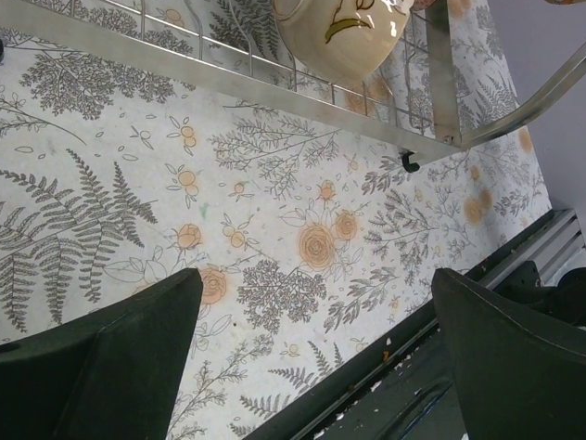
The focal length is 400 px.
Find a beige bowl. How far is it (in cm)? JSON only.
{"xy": [340, 29], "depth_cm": 26.4}
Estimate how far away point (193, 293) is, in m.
0.139
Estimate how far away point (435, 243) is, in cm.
46.5
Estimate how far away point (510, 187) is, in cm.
59.5
